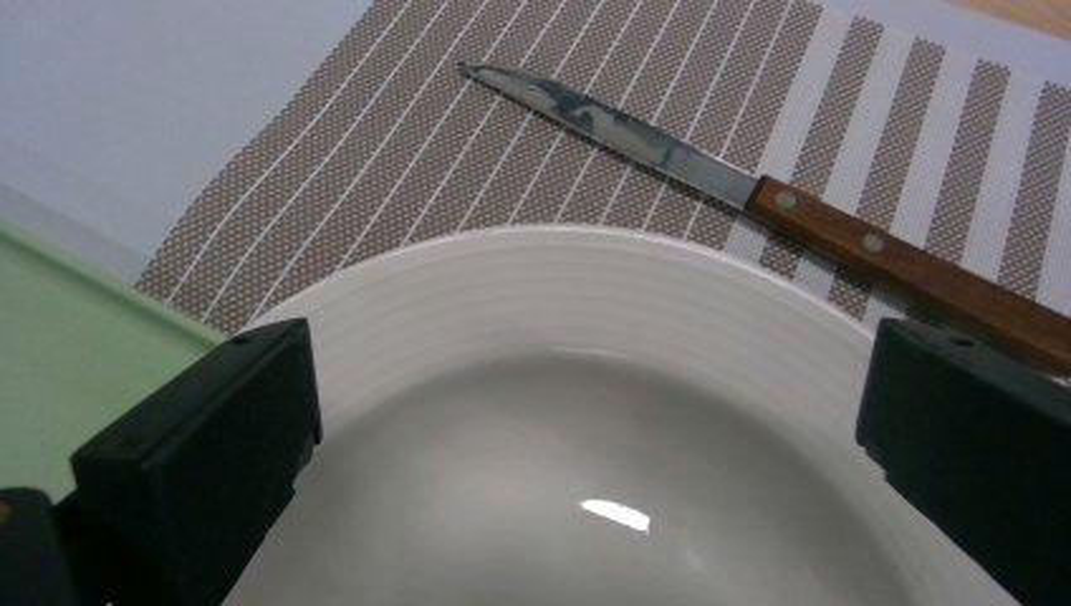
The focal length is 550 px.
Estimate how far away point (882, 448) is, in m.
0.09
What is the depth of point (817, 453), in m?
0.12
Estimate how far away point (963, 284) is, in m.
0.15
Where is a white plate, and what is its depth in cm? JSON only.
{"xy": [589, 450], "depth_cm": 13.7}
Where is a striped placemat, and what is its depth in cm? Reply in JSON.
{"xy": [395, 160], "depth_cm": 17.9}
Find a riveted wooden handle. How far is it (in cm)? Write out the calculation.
Pixel: (1021, 326)
Edges: (905, 295), (924, 254)
Size in the image = √((924 - 905)² + (295 - 254)²) = 45 px
Actual size ≈ 1.3 cm
Depth = focal length × actual size / size in the image = 550 × 1.3 / 45 = 15.9 cm
